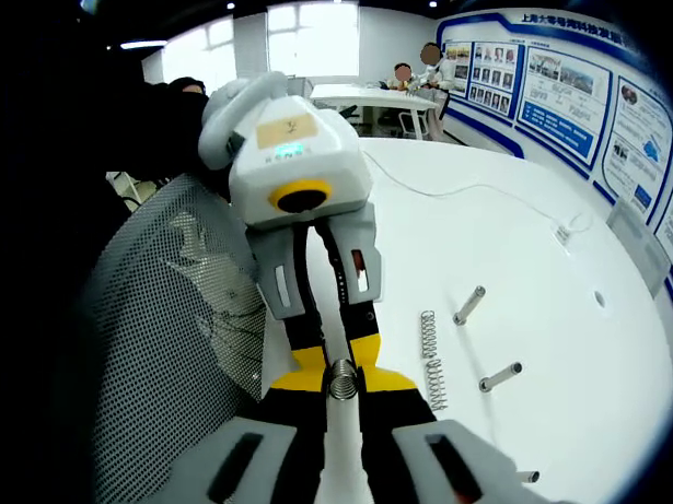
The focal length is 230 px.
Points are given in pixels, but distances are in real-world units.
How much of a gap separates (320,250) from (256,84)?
0.812 feet

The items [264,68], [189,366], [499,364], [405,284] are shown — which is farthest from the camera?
[264,68]

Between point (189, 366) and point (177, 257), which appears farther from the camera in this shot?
point (177, 257)

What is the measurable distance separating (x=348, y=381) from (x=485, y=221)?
39.7cm

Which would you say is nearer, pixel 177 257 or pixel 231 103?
pixel 231 103

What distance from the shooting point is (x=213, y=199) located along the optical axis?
0.239 m

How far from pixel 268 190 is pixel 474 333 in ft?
0.841

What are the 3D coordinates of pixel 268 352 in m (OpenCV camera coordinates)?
(-0.070, 0.103, 0.214)

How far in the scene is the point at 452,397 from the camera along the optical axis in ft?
0.564

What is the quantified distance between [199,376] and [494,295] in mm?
355

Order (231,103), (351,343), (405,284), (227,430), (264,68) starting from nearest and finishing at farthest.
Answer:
(227,430) → (231,103) → (351,343) → (405,284) → (264,68)

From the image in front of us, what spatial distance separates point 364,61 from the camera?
3.163 meters

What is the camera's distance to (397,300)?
25.9cm

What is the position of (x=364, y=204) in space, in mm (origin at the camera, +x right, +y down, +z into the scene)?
(18, -29, 141)

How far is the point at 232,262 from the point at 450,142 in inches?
160.43

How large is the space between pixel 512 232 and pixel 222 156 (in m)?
0.467

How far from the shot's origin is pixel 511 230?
0.354 m

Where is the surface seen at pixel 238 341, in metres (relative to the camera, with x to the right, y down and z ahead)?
(-0.105, 0.095, 0.217)

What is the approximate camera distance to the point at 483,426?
142 mm

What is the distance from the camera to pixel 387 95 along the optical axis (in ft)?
6.119

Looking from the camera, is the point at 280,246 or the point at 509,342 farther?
the point at 509,342

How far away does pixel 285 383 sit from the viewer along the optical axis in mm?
80

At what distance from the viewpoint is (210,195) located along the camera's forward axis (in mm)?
234
